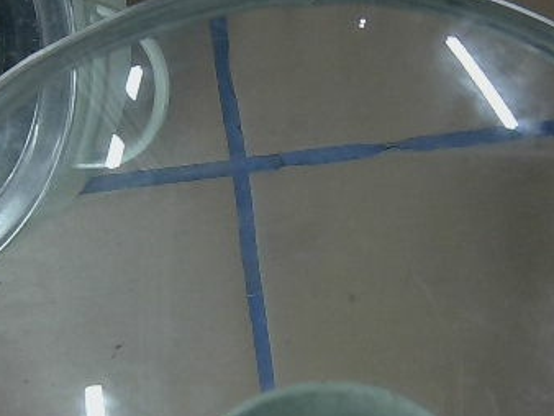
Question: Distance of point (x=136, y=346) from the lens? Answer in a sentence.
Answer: The distance between the lens and point (x=136, y=346) is 492 mm.

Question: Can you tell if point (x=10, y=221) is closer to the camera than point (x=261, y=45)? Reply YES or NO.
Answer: YES

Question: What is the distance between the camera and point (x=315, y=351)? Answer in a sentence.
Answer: The depth of point (x=315, y=351) is 495 mm.

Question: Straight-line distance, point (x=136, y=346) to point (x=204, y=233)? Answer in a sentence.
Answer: Between point (x=136, y=346) and point (x=204, y=233), the distance is 89 mm.

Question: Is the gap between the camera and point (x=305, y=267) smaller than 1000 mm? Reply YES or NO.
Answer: YES

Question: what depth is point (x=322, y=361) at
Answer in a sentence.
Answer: The estimated depth of point (x=322, y=361) from the camera is 496 mm.

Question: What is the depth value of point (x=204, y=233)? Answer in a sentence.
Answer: The distance from the camera to point (x=204, y=233) is 473 mm.

